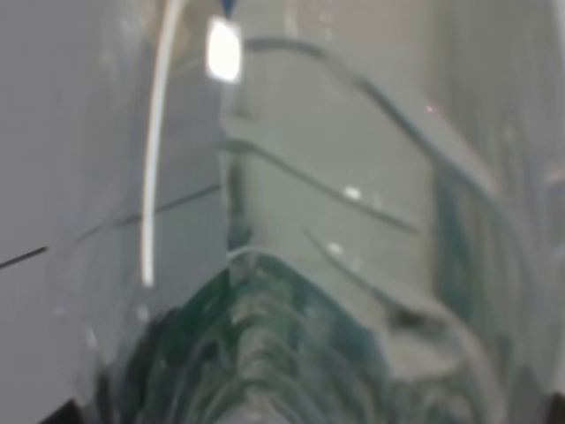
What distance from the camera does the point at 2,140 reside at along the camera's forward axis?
1.214ft
